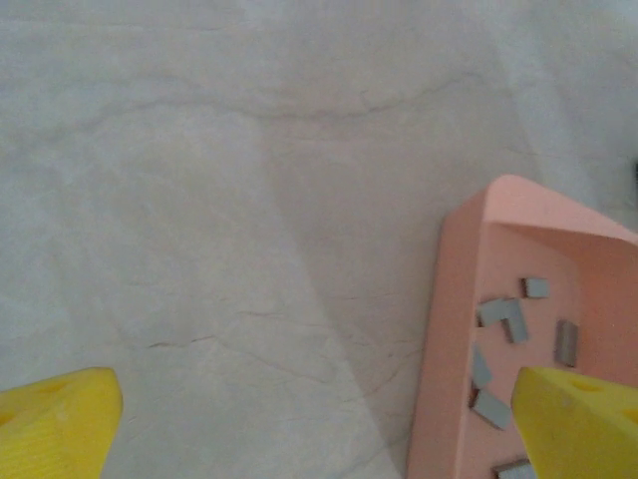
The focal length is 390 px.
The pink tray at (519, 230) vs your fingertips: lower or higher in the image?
higher
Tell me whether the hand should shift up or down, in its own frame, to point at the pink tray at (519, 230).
down
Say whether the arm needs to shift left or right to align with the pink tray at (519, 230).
right
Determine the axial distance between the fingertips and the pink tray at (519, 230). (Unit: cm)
~16.1 cm
